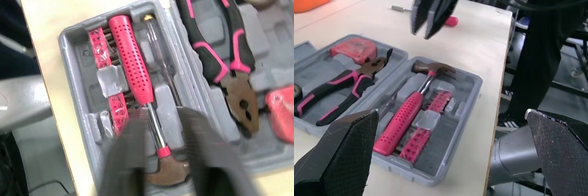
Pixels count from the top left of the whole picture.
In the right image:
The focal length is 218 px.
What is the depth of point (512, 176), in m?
0.451
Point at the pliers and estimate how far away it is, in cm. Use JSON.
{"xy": [340, 85], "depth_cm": 28.3}
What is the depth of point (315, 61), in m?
0.317
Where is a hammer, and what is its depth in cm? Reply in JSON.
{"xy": [408, 117], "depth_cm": 25.4}
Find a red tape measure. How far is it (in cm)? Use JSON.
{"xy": [353, 50], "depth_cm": 33.9}
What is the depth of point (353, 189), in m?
0.072
